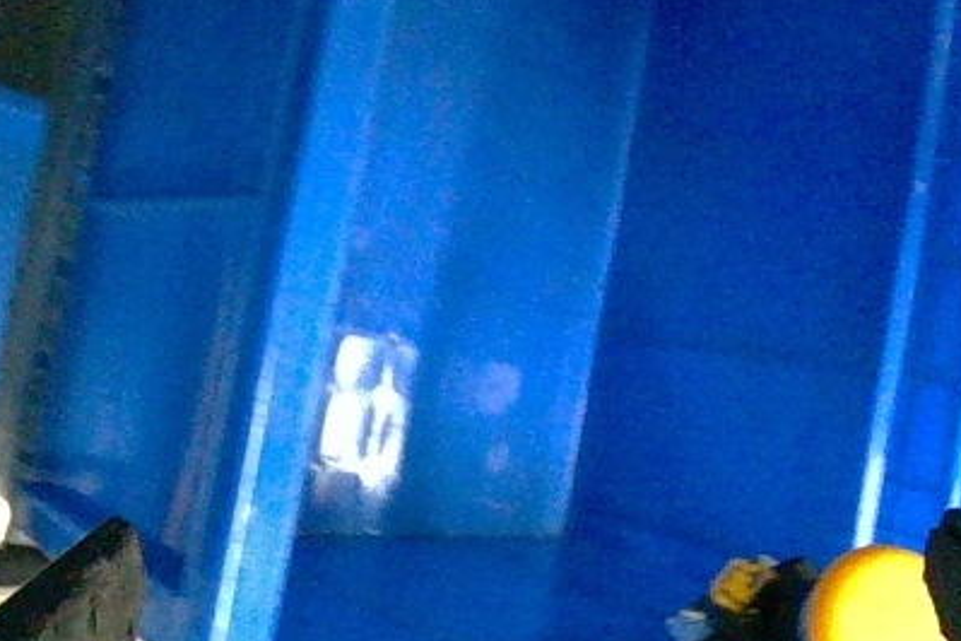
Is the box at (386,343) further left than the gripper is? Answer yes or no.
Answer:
Yes.
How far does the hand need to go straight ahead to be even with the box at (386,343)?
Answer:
0.322 m or so.
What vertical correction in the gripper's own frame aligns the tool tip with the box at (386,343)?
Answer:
The gripper should go 0.168 m down.
